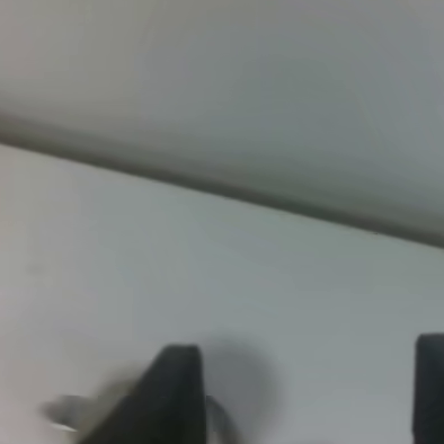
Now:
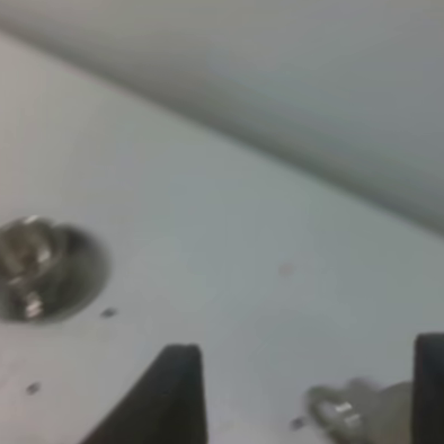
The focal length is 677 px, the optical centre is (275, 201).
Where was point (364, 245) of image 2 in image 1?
[110, 216]
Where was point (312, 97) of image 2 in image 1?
[13, 83]
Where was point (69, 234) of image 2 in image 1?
out of view
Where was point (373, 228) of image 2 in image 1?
[117, 196]
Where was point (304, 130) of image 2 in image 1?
[28, 112]
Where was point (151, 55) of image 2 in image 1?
out of view
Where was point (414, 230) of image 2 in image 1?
[156, 186]
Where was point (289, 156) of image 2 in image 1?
[32, 136]
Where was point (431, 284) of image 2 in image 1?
[177, 237]
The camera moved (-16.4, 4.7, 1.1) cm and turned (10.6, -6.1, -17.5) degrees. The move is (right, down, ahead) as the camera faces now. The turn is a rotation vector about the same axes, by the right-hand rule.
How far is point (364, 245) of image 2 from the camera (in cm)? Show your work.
Same point in image 1: (110, 216)
Lens distortion: small
With the camera's turn undone = (110, 216) rotated by (-10.6, 6.1, 17.5) degrees = (166, 300)
Shift in x = 166 - 364 = -198 px
Pixels from centre = 166 - 275 = -109 px
Depth = (focal length * move right - pixels from centre * move ahead) / shift = (677 * (-16.4) - (-109) * 1.1) / (-198) = (-11102.8 - (-119.9)) / (-198) = -10982.9 / (-198) = 55.5 cm
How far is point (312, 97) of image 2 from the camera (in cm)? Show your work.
Same point in image 1: (13, 83)
Lens distortion: small
With the camera's turn undone = (13, 83) rotated by (-10.6, 6.1, 17.5) degrees = (123, 151)
Shift in x = 123 - 312 = -189 px
Pixels from centre = 123 - 275 = -152 px
Depth = (focal length * move right - pixels from centre * move ahead) / shift = (677 * (-16.4) - (-152) * 1.1) / (-189) = (-11102.8 - (-167.2)) / (-189) = -10935.6 / (-189) = 57.9 cm
